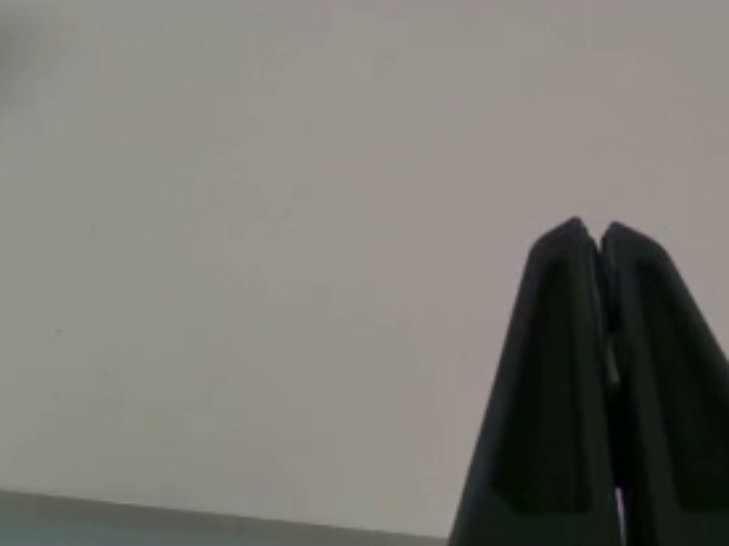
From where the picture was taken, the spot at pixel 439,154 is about 421 millimeters away.
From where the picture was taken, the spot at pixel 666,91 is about 437 millimeters away.
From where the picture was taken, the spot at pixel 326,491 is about 317 millimeters away.
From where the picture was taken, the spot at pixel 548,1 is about 498 millimeters away.
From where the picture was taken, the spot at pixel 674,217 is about 379 millimeters away.
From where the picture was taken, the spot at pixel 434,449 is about 321 millimeters away.
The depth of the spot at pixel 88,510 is 330 millimeters.
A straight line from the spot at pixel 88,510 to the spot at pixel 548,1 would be 360 millimeters long.
